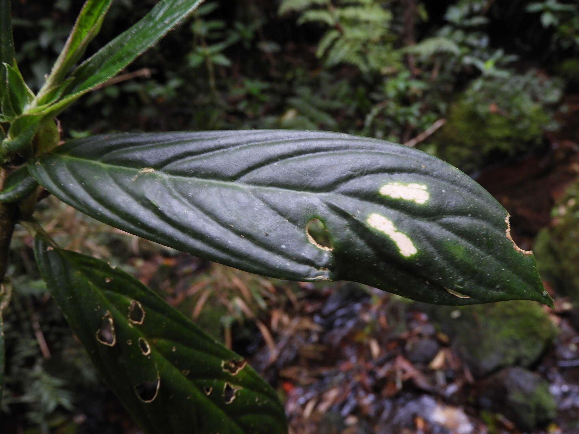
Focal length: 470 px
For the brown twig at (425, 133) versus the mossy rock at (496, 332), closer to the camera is the mossy rock.
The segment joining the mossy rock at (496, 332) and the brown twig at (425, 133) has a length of 0.57 meters.
